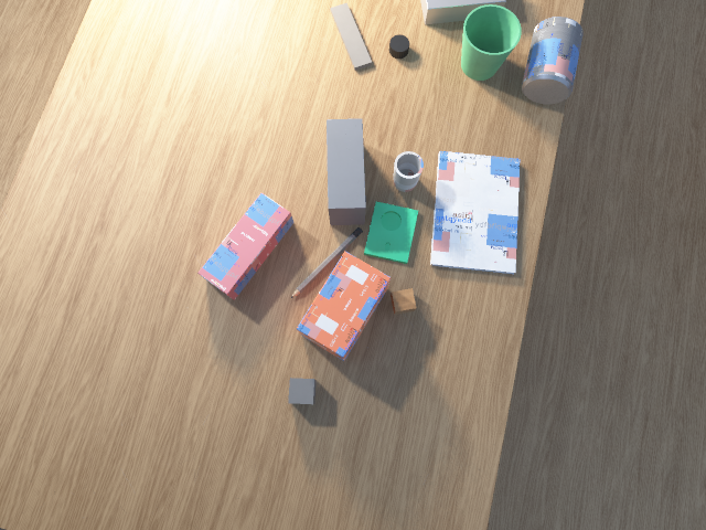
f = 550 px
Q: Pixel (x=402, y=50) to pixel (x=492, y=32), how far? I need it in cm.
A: 14
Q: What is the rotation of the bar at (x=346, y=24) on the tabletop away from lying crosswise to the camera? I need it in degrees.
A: 70
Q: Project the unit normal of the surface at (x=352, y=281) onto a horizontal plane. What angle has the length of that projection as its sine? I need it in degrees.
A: 0
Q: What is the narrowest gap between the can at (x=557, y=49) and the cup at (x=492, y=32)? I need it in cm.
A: 3
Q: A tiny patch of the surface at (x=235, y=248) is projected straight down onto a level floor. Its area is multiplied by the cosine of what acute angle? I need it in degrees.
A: 0
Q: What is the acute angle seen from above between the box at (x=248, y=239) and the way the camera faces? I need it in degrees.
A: 35
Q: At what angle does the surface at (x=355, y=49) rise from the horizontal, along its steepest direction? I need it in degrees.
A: 1
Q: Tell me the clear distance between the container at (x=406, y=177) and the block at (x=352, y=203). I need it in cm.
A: 4
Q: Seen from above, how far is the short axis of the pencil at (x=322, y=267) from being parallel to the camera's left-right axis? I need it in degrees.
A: 44
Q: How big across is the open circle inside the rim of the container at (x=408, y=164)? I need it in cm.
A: 3
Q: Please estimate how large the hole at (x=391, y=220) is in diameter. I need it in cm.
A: 3
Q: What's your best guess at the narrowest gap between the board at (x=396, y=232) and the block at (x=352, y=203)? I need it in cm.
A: 1
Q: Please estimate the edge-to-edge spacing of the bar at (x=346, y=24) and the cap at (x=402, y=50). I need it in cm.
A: 3
